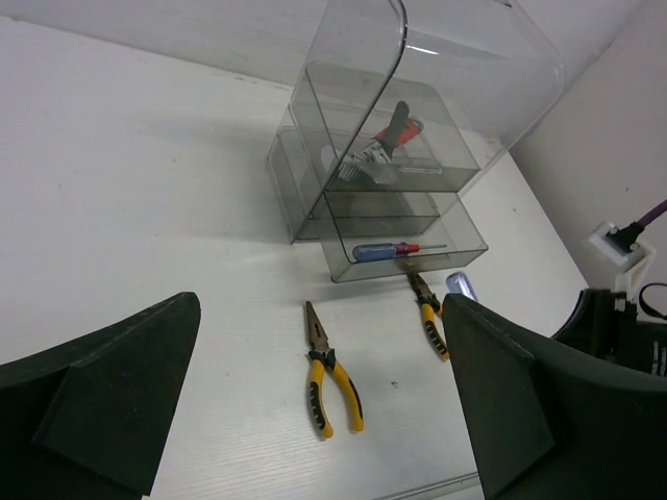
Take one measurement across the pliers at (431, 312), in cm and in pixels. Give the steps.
True size: about 12.8 cm
Edges: (419, 275), (447, 358)
Size in pixels = sqrt((447 - 419)^2 + (358 - 275)^2) = 88 px
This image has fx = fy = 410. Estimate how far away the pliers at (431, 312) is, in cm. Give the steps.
Distance from the camera = focal length * true size / size in pixels = 410 * 12.8 / 88 = 59.6 cm
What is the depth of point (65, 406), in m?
0.077
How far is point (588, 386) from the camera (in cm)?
6.4
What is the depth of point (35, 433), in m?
0.070
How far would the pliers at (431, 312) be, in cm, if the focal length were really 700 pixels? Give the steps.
Distance from the camera = focal length * true size / size in pixels = 700 * 12.8 / 88 = 101.8 cm
